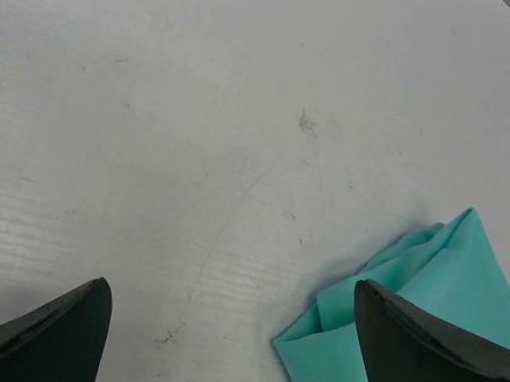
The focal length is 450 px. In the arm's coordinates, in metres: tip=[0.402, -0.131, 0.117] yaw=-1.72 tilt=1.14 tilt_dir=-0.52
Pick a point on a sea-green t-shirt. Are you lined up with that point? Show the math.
Sea-green t-shirt: at (435, 289)
Where the gripper would land if lowered straight down: (118, 289)
Offset right in the picture ≈ 0.196 m
Offset up in the picture ≈ 0.002 m
Picture right, in the arm's axes = (cos(yaw), sin(yaw)) = (cos(-1.72), sin(-1.72)) = (-0.149, -0.989)
Picture up, in the arm's axes = (-sin(yaw), cos(yaw)) = (0.989, -0.149)
Move = offset right * picture right + offset up * picture up = 0.196 * (-0.149, -0.989) + 0.002 * (0.989, -0.149) = (-0.027, -0.194) m
Goal = tip + move = (0.402, -0.131) + (-0.027, -0.194) = (0.375, -0.325) m
Length of the move = sqrt((-0.027)^2 + (-0.194)^2) = 0.196 m
Lined up (within 0.02 m)? 0.196 >= 0.02, so no
